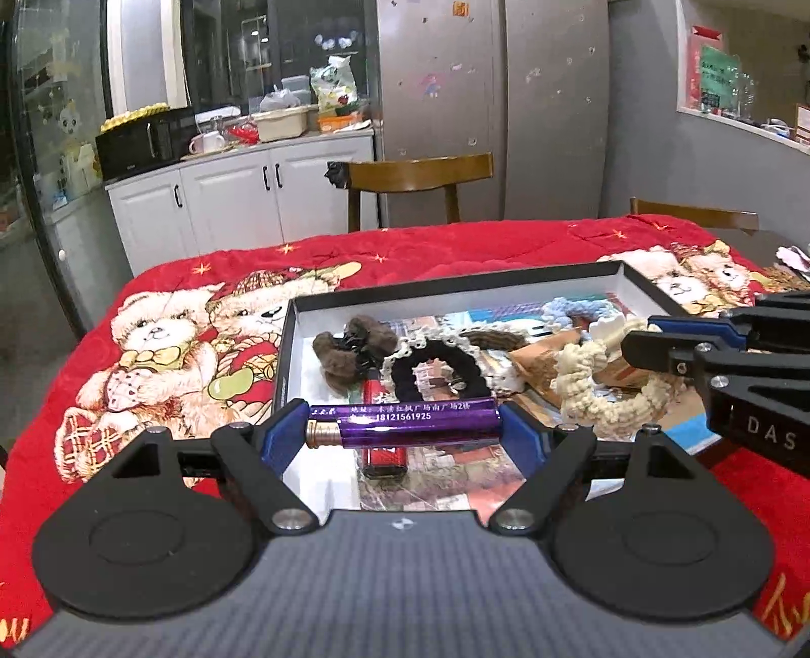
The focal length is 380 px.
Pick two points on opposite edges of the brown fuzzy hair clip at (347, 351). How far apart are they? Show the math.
Actual span ≈ 5.4 cm
Opposite edges: (323, 370), (384, 324)
Span in pixels = √((384 − 323)² + (370 − 324)²) = 76 px
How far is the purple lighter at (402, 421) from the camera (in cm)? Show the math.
Actual span ≈ 1.8 cm
Opposite edges: (401, 403), (404, 447)
Span in pixels = √((404 − 401)² + (447 − 403)²) = 44 px
Depth = focal length × actual span / span in pixels = 380 × 1.8 / 44 = 15.5 cm
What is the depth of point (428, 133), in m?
1.203
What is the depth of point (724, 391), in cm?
9.0
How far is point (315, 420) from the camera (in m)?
0.147
